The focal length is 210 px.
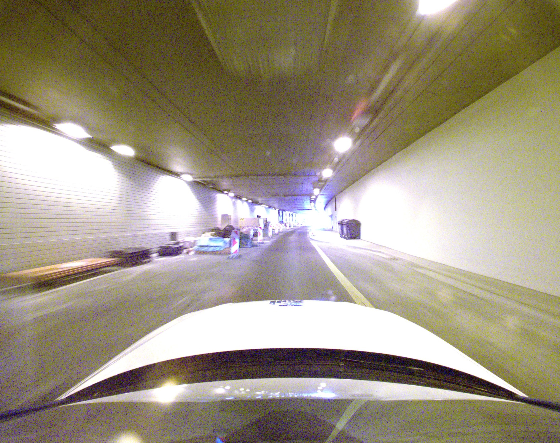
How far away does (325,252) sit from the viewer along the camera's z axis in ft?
33.6

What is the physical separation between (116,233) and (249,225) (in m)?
13.1

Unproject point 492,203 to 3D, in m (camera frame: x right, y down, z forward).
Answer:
(4.91, -0.39, 4.93)

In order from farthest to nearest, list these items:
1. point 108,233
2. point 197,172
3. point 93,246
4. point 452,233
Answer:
1. point 197,172
2. point 108,233
3. point 93,246
4. point 452,233

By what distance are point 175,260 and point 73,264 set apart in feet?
9.95

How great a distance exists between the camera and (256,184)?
54.0ft

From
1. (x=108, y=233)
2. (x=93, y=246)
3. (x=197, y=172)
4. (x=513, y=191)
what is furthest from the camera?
(x=197, y=172)

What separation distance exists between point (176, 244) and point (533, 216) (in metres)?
11.8

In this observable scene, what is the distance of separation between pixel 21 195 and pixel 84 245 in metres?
2.13

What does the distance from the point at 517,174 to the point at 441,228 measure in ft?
8.56

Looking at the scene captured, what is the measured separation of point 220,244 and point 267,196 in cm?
1522

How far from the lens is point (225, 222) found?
18628 millimetres

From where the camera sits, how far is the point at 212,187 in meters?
16.7

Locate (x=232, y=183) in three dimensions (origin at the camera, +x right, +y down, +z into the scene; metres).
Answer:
(-3.93, -2.78, 15.90)

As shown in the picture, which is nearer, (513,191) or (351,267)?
(513,191)

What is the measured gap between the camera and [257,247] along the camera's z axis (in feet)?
41.6

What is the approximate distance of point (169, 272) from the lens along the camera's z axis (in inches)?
257

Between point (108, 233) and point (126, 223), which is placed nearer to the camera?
point (108, 233)

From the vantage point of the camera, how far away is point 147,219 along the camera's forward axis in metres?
10.2

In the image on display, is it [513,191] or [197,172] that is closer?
[513,191]

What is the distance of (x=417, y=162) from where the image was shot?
7837mm

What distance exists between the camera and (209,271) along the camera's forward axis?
6542 mm

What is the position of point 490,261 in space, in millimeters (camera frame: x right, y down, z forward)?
(4957, 982, 5040)
